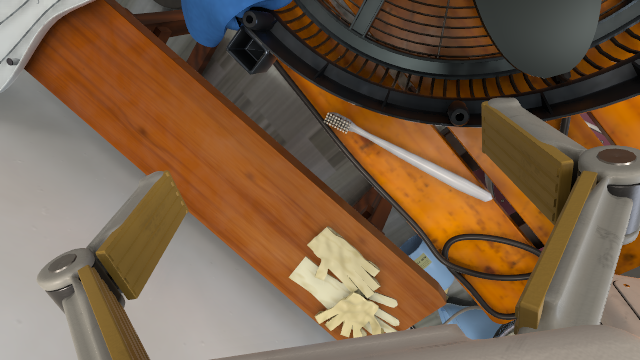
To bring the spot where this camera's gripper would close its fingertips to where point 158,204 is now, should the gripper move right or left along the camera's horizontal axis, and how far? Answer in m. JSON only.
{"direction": "left", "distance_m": 0.072}

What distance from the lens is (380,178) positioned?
0.387 metres

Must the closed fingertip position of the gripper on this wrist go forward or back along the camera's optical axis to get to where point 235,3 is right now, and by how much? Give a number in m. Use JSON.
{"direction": "forward", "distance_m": 0.092}

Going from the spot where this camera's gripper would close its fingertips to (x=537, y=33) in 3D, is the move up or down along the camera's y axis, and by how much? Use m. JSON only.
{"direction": "up", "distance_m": 0.079}

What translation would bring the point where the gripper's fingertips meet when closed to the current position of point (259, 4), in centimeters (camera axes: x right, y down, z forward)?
(-4.7, -12.4, 10.6)

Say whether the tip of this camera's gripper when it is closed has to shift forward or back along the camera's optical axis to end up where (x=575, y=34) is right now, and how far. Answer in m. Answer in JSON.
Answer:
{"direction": "forward", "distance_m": 0.050}

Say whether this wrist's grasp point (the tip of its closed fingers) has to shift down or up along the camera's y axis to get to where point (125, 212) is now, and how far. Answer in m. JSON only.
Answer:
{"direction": "down", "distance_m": 0.022}

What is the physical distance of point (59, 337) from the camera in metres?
0.568

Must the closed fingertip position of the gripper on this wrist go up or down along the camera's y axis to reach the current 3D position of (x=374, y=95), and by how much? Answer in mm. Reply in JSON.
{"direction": "up", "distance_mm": 59}

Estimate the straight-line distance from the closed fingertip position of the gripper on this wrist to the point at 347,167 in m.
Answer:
0.996

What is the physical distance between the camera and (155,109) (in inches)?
29.80

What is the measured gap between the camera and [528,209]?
356mm

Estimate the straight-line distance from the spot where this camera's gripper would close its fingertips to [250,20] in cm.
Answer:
16.5

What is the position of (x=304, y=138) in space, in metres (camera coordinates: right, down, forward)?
(-0.050, -0.133, 1.172)

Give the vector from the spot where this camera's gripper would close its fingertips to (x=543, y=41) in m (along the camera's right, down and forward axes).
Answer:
(0.134, -0.075, 0.051)

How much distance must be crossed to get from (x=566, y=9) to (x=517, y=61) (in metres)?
0.039

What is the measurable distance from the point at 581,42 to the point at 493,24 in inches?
2.27

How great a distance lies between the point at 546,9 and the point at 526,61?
30 millimetres

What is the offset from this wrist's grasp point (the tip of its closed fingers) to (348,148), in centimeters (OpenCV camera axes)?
(2.8, -2.4, 21.3)

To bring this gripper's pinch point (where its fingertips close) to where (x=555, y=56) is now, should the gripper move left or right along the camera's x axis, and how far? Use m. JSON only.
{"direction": "right", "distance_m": 0.144}
